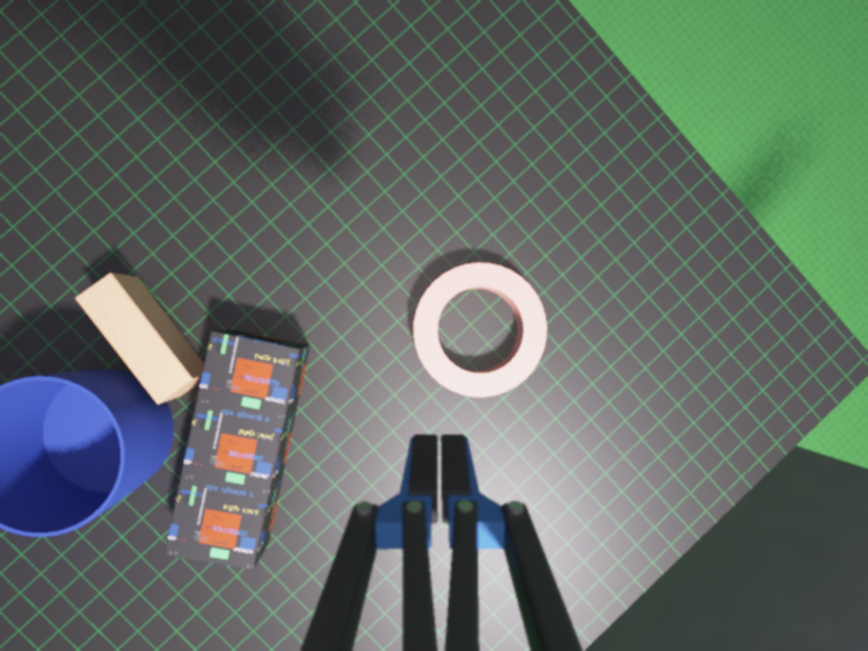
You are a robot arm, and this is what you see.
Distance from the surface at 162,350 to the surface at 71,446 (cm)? 12.9 cm
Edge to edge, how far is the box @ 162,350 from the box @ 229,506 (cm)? 0.9 cm
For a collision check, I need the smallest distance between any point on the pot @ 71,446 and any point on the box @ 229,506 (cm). 2.7 cm
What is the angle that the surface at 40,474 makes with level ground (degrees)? 87°
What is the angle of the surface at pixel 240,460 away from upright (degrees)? 90°
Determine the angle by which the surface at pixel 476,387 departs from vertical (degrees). 90°
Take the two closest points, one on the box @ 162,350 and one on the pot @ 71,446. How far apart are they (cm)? 0.9 cm
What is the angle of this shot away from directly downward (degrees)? 4°
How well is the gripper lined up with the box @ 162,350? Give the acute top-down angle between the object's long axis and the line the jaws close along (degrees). 54°
